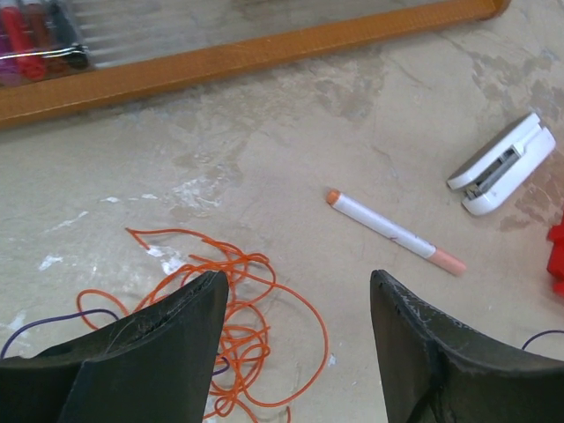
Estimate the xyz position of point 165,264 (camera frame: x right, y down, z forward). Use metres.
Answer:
(-0.076, 0.035, 0.255)

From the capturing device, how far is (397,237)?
281 millimetres

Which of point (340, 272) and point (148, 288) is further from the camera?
point (340, 272)

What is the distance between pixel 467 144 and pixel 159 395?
12.43 inches

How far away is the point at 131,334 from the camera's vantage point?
0.085 m

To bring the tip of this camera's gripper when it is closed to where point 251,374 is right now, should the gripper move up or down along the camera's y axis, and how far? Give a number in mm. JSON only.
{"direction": "down", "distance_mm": 81}

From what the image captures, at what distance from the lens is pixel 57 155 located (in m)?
0.257

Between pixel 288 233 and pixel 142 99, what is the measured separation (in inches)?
5.49

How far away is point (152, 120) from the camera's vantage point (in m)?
0.272

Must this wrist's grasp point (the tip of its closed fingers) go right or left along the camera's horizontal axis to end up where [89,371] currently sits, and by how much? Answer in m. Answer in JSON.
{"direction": "left", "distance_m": 0.036}

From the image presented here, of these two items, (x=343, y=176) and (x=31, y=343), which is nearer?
(x=31, y=343)

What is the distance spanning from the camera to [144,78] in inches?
9.95

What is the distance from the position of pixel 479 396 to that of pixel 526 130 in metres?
0.318

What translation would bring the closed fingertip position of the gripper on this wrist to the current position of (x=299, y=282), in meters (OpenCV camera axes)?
(0.007, 0.024, 0.120)

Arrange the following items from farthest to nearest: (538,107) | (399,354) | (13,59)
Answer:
(538,107) > (13,59) > (399,354)

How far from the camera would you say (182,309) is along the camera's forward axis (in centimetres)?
10.2

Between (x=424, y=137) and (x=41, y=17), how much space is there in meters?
0.278

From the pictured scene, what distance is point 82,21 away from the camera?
0.895 ft

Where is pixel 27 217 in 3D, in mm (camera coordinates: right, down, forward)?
(-156, 4, 247)

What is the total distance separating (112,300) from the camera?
24.5 centimetres

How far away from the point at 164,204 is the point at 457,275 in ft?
0.750

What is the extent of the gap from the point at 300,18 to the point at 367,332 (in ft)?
0.832

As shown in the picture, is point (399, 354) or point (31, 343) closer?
point (399, 354)

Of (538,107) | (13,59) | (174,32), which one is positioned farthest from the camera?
(538,107)

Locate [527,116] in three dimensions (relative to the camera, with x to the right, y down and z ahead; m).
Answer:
(0.210, -0.081, 0.304)

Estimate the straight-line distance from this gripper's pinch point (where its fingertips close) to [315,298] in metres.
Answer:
0.127

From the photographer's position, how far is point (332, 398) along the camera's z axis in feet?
0.842
